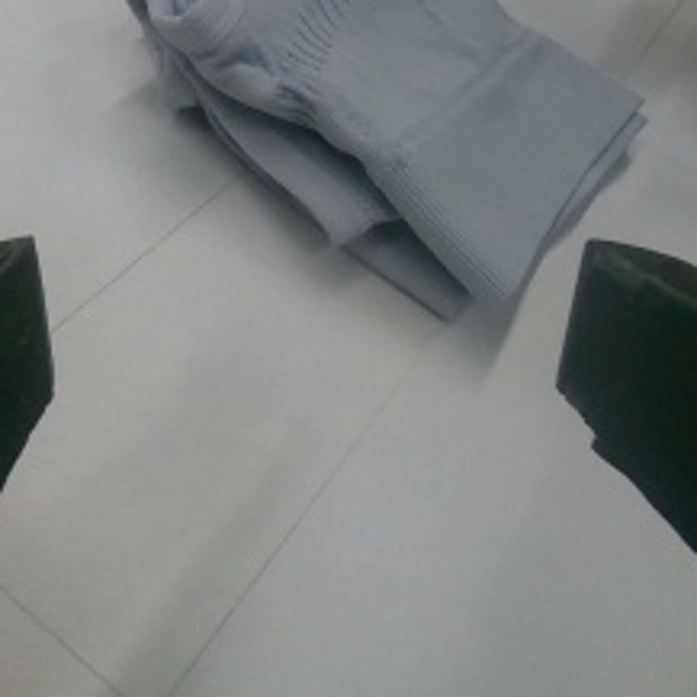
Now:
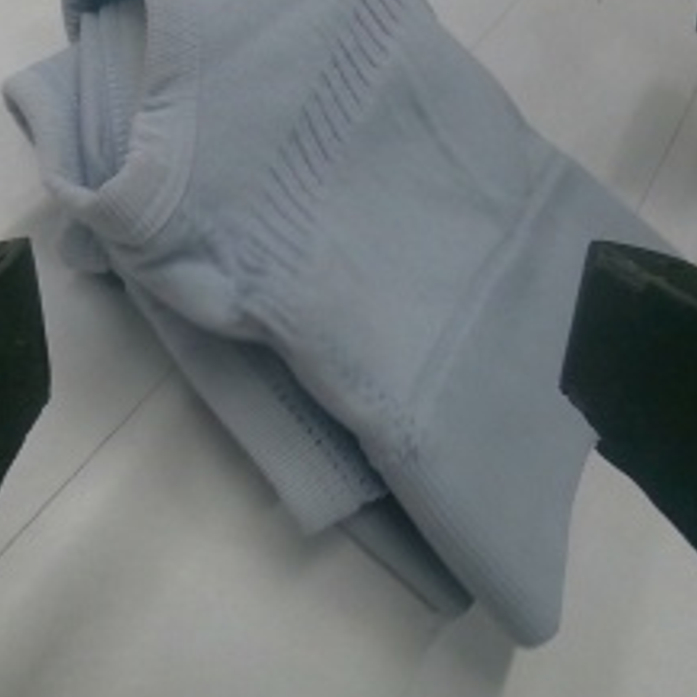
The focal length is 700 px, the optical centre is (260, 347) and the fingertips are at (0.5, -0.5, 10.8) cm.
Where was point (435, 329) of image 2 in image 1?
[421, 113]
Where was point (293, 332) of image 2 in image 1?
[316, 93]
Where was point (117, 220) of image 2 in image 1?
[198, 28]
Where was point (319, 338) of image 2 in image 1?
[334, 98]
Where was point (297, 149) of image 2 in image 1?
[318, 6]
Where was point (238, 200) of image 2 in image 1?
[278, 30]
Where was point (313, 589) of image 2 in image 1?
[347, 303]
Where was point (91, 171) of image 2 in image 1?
[180, 8]
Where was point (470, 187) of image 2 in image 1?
[452, 39]
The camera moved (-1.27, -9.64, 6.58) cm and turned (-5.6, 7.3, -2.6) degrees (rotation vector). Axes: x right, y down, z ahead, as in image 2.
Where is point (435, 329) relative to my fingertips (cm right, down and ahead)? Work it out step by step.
In image 1: (421, 113)
Lens distortion: small
With the camera's turn undone = (421, 113) rotated by (5.6, -7.3, 2.6) degrees = (346, 46)
Shift in y = 46 − 329 = -283 px
Pixels from centre = 46 − 347 = -301 px
Depth = (focal length × move down − pixels from centre × move ahead) / shift = (700 × (-9.64) − (-301) × 6.58) / (-283) = (-6748 − (-1980.58)) / (-283) = -4767.42 / (-283) = 16.8 cm
Right of the camera = (x − centre x) × depth / focal length = (435 − 260) × 16.8 / 700 = 4.2 cm
Down from the camera = (y − centre y) × depth / focal length = (329 − 347) × 16.8 / 700 = -0.4 cm
From the fingertips = (right, down, depth) − fingertips = (4.2, -0.4, 16.8) − (0.5, -0.5, 10.8) = (3.7, 0.1, 6.0) cm
Would closing now pinch that exact spot? no
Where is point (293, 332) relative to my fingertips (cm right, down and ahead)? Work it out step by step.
In image 1: (316, 93)
Lens distortion: small
With the camera's turn undone = (316, 93) rotated by (5.6, -7.3, 2.6) degrees = (241, 14)
Shift in y = 14 − 332 = -318 px
Pixels from centre = 14 − 347 = -333 px
Depth = (focal length × move down − pixels from centre × move ahead) / shift = (700 × (-9.64) − (-333) × 6.58) / (-318) = (-6748 − (-2191.14)) / (-318) = -4556.86 / (-318) = 14.3 cm
Right of the camera = (x − centre x) × depth / focal length = (293 − 260) × 14.3 / 700 = 0.7 cm
Down from the camera = (y − centre y) × depth / focal length = (332 − 347) × 14.3 / 700 = -0.3 cm
From the fingertips = (right, down, depth) − fingertips = (0.7, -0.3, 14.3) − (0.5, -0.5, 10.8) = (0.2, 0.2, 3.5) cm
Would closing now pinch that exact spot? no
